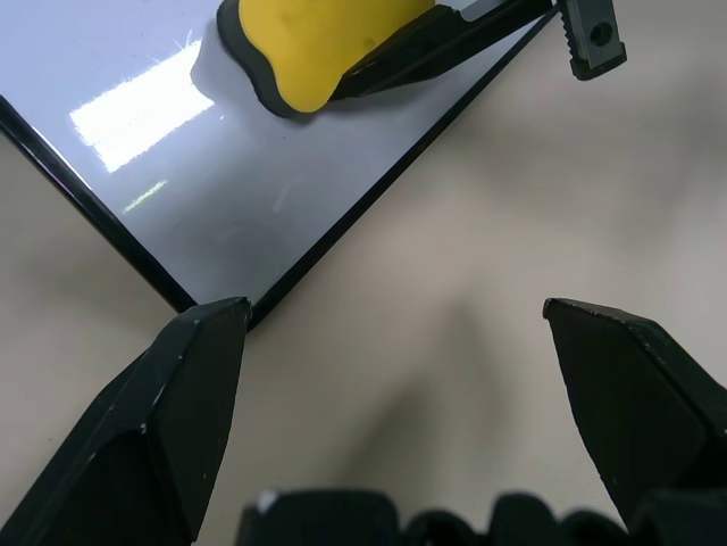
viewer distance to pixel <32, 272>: 12.2 cm.
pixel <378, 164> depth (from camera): 16.3 cm.
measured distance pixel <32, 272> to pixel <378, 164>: 11.3 cm.
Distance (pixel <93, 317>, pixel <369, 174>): 9.8 cm.
